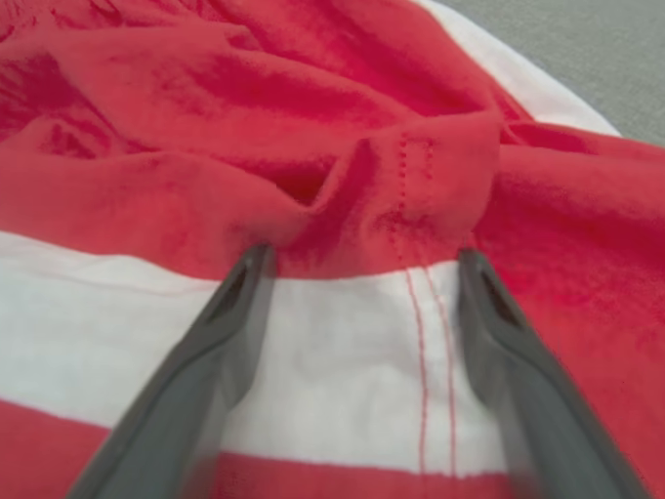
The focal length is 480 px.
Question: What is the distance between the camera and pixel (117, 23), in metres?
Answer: Its depth is about 0.161 m.

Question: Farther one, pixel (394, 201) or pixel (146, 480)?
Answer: Pixel (394, 201) is further away.

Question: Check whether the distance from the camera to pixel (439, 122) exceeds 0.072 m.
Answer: yes

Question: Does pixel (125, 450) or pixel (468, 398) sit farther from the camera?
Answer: My answer is pixel (468, 398).

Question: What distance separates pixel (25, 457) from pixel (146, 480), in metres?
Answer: I get 0.048 m.

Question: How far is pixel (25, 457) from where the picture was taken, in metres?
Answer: I'd say 0.093 m.

